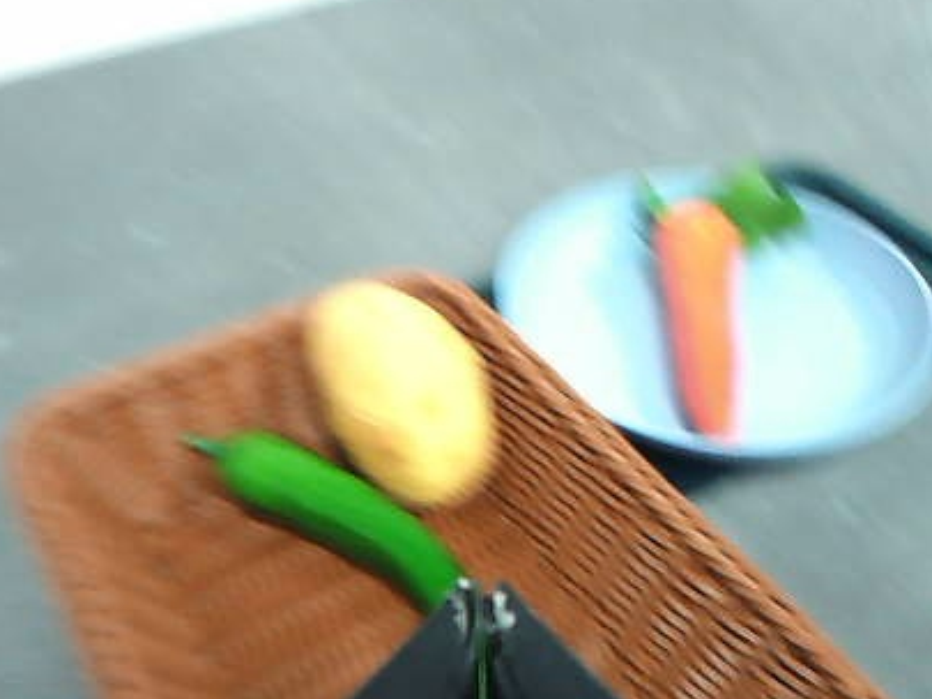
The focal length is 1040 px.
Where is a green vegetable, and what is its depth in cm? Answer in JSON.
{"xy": [293, 486], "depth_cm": 39.2}
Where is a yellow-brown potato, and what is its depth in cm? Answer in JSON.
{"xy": [401, 378], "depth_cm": 38.7}
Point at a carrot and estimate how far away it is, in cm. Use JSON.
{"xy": [698, 240], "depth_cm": 50.9}
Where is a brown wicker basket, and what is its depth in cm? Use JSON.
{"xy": [226, 631], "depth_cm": 38.0}
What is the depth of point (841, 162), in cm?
62.2
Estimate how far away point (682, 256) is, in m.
0.508
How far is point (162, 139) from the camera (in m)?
0.648
